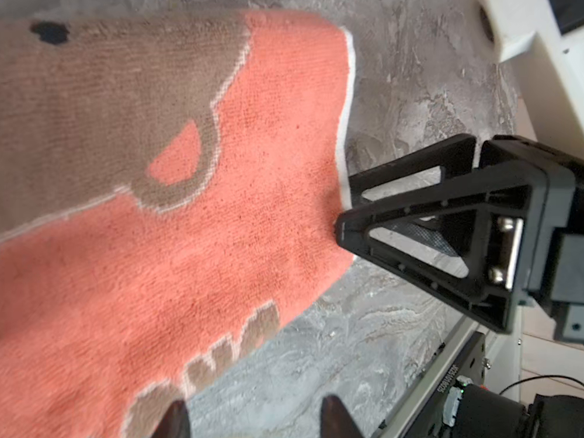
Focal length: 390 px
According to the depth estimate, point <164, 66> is 11.6 cm from the camera.
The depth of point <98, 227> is 11.6 cm.
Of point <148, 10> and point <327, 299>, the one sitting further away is point <327, 299>.
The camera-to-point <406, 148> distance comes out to 30.8 cm.
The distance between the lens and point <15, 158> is 9.2 cm.
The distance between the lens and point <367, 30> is 24.8 cm.
